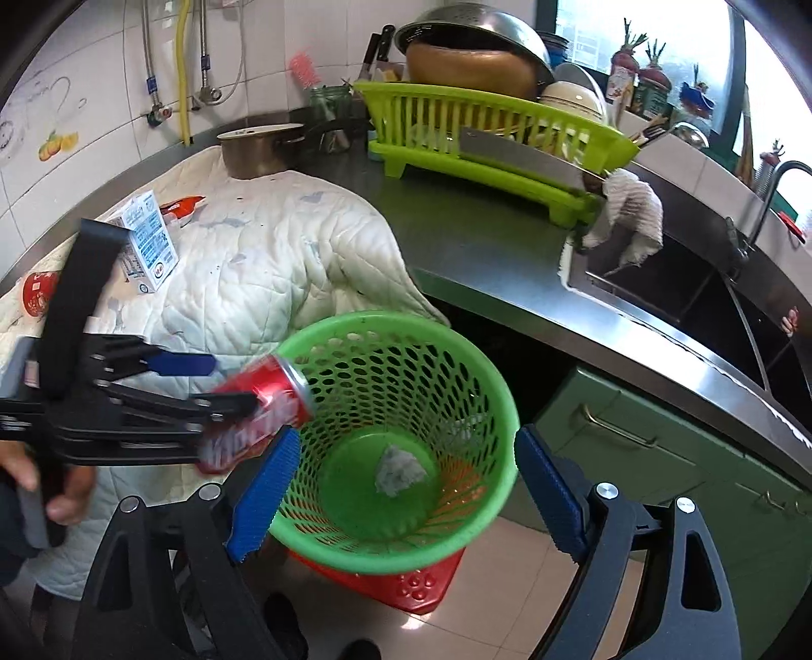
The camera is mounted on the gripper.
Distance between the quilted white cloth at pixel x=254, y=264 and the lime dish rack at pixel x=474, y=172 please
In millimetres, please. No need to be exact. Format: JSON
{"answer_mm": 331}

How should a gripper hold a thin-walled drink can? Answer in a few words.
Gently around its sides, without crushing it.

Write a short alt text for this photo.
Grippers work around a perforated basket in a kitchen with a metal counter and a sink.

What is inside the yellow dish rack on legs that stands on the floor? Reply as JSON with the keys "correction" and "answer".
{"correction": "The dish rack is on the countertop, not on the floor.", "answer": "It holds kitchenware, including bowls."}

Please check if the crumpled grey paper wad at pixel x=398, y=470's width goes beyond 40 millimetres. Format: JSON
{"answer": true}

